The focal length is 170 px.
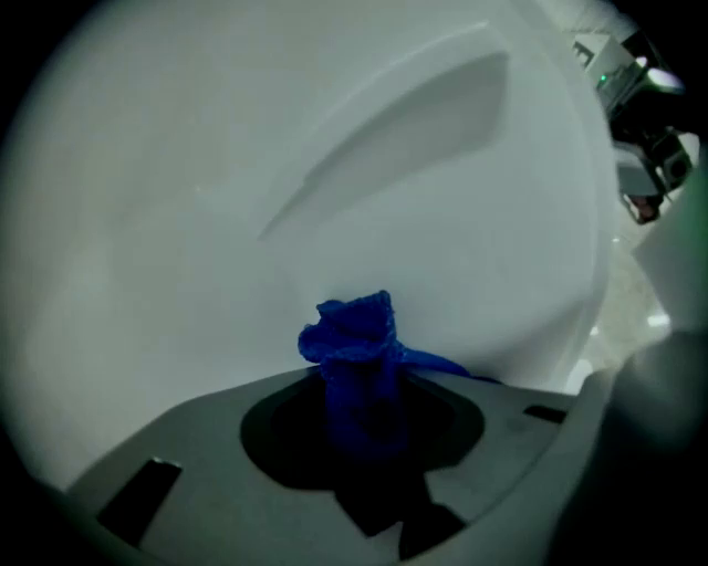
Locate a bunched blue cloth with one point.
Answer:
[356, 333]

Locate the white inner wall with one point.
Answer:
(333, 167)

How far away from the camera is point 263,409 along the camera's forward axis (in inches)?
1.82

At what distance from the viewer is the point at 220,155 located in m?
0.187
